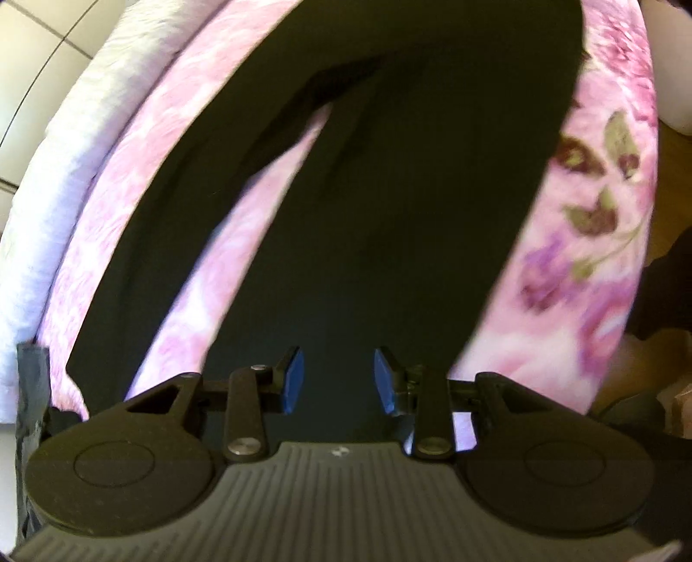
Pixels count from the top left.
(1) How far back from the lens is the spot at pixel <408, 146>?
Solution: In this image, the depth of the spot at pixel <408, 146> is roughly 242 mm.
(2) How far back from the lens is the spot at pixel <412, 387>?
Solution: In this image, the depth of the spot at pixel <412, 387> is roughly 102 mm.
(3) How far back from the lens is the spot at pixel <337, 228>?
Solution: In this image, the depth of the spot at pixel <337, 228> is roughly 257 mm.
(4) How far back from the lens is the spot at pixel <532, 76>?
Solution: In this image, the depth of the spot at pixel <532, 76> is roughly 207 mm.
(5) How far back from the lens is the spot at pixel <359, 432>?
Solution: In this image, the depth of the spot at pixel <359, 432> is roughly 220 mm.
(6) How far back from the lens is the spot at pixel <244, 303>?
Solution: In this image, the depth of the spot at pixel <244, 303> is roughly 282 mm.
